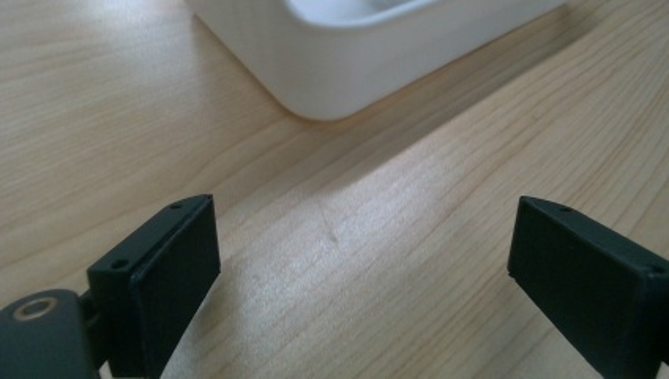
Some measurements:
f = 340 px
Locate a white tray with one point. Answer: (371, 54)
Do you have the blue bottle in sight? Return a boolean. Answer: False
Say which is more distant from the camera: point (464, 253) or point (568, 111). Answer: Point (568, 111).
